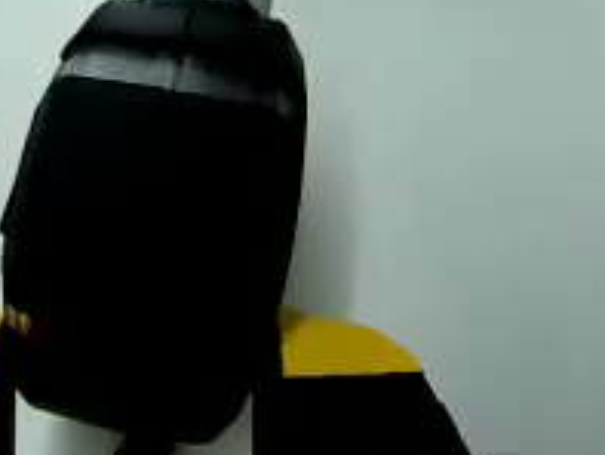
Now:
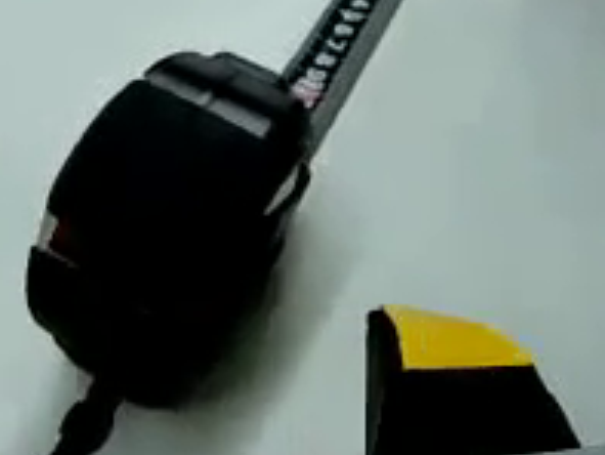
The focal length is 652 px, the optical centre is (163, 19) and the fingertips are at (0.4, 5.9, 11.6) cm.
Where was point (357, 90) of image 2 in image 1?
out of view
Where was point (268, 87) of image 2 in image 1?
[222, 16]
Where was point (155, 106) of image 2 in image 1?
[110, 104]
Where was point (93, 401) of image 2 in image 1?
[136, 446]
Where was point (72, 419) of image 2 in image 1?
out of view
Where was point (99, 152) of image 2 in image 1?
[55, 180]
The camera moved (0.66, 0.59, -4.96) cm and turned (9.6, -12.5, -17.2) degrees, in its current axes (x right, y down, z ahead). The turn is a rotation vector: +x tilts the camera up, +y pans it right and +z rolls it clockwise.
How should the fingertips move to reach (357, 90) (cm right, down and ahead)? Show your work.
Match in image 1: out of view, so can't triangulate
Depth ≈ 25.5 cm
Right of the camera ≈ 7.9 cm
Down from the camera ≈ 2.9 cm
From the fingertips = (right, down, depth) - fingertips = (7.9, 2.9, 25.5) - (0.4, 5.9, 11.6) = (7.5, -3.0, 13.9) cm
If I closed now, would that point be between the fingertips? no
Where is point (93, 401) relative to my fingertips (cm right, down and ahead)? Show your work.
Match in image 1: (136, 446)
Lens distortion: significant, but it mostly cancels in the depth
Corrected for the turn = (136, 446) rotated by (-9.6, 12.5, 17.2) degrees = (123, 608)
Disparity in y = 608 - 401 = 207 px
Pixels from centre = 608 - 19 = 589 px
Depth = (focal length · move down - pixels from centre · move ahead) / disparity = (652 · 0.59 - 589 · (-4.96)) / 207 = (384.68 - (-2921.44)) / 207 = 3306.12 / 207 = 16.0 cm
Right of the camera ≈ -1.9 cm
Down from the camera ≈ 10.8 cm
From the fingertips = (right, down, depth) - fingertips = (-1.9, 10.8, 16.0) - (0.4, 5.9, 11.6) = (-2.3, 4.9, 4.4) cm
If I closed now, would that point be between the fingertips? no
